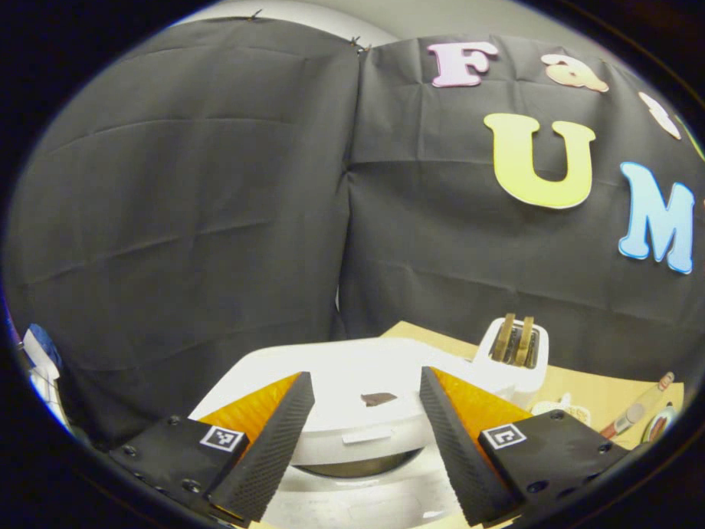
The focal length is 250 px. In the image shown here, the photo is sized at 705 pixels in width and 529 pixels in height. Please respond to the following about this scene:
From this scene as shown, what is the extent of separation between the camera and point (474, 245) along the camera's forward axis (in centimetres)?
66.5

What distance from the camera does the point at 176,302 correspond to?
59.7cm

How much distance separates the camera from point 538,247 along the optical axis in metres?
0.538

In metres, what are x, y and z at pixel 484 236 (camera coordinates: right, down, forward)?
(0.389, -0.096, 0.641)

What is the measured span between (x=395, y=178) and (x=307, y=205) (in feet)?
1.061

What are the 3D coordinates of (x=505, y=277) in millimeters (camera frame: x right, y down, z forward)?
(451, 43, 619)

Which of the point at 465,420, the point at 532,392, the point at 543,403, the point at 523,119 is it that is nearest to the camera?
the point at 465,420

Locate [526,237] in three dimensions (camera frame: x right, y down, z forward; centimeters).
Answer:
(48.9, -9.1, 55.6)

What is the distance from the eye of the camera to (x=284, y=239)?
796 mm

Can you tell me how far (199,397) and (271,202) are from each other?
859 mm

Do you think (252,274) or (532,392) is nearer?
(532,392)

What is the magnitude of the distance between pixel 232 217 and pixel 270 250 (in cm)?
17.8

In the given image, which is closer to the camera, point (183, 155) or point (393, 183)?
point (183, 155)

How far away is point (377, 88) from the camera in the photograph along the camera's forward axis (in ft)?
2.432

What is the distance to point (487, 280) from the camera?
0.657 metres

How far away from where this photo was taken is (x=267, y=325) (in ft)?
2.665

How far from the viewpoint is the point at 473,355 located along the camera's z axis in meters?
0.576

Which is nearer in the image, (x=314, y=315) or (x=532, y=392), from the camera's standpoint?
(x=532, y=392)

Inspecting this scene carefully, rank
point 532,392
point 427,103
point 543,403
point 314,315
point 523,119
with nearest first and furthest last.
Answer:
point 532,392
point 543,403
point 523,119
point 427,103
point 314,315

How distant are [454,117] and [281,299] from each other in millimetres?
919

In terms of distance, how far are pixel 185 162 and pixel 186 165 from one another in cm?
1.4

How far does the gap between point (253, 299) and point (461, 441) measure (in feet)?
2.617

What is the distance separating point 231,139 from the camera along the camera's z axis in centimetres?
59.6
